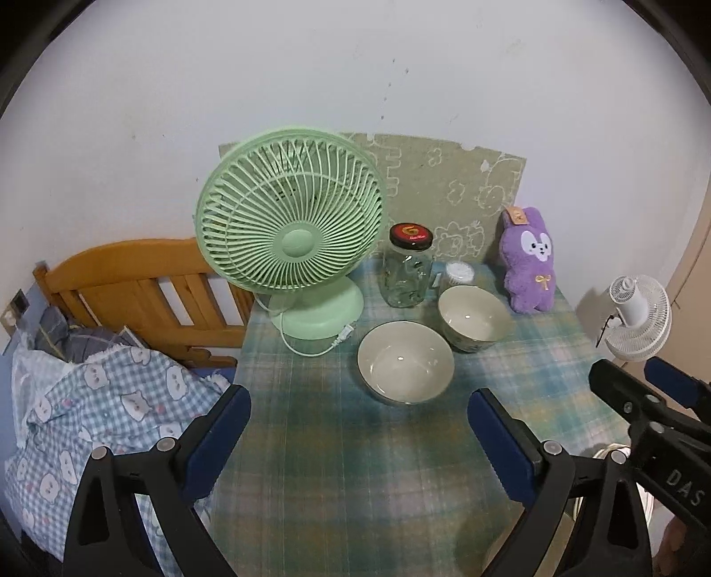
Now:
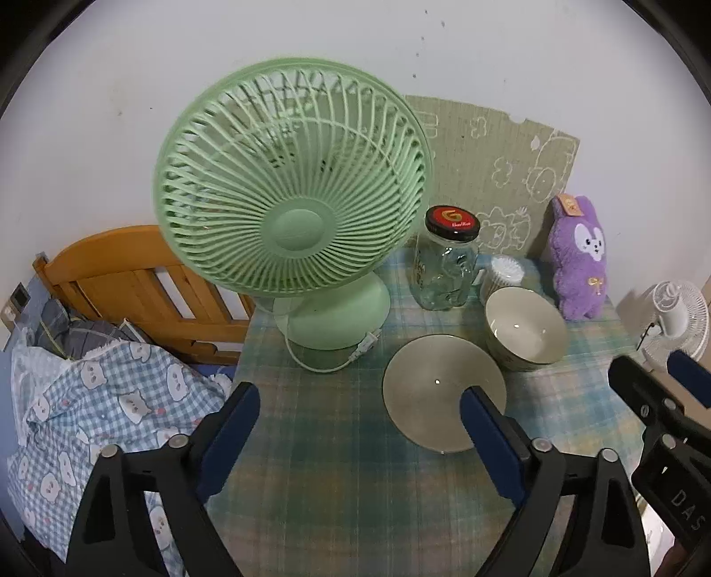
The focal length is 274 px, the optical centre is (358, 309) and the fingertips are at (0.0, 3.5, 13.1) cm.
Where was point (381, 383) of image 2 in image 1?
[357, 360]
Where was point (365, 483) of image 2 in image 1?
[348, 440]
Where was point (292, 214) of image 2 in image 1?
[293, 233]
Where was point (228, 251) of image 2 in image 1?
[247, 257]
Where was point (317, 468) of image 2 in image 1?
[308, 429]
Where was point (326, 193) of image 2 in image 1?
[315, 219]
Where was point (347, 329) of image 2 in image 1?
[329, 322]
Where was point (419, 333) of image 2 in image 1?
[385, 322]
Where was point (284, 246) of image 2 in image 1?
[287, 253]
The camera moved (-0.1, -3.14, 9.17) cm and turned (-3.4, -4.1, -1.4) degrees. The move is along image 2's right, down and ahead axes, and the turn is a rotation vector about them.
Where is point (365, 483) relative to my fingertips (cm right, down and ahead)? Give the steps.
In image 1: (348, 440)
Lens distortion: too large to triangulate
Depth ≈ 24.0 cm
Right of the camera ≈ 0.7 cm
Down from the camera ≈ 17.8 cm
From the fingertips = (right, down, depth) - fingertips = (0.7, 17.8, 24.0) - (0.0, 3.5, 13.1) = (0.7, 14.3, 10.9) cm
Between the fingers? no
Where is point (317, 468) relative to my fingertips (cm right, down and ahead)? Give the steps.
In image 1: (308, 429)
Lens distortion: too large to triangulate
Depth ≈ 25.1 cm
Right of the camera ≈ -4.4 cm
Down from the camera ≈ 16.7 cm
From the fingertips = (right, down, depth) - fingertips = (-4.4, 16.7, 25.1) - (0.0, 3.5, 13.1) = (-4.4, 13.2, 12.0) cm
Between the fingers? no
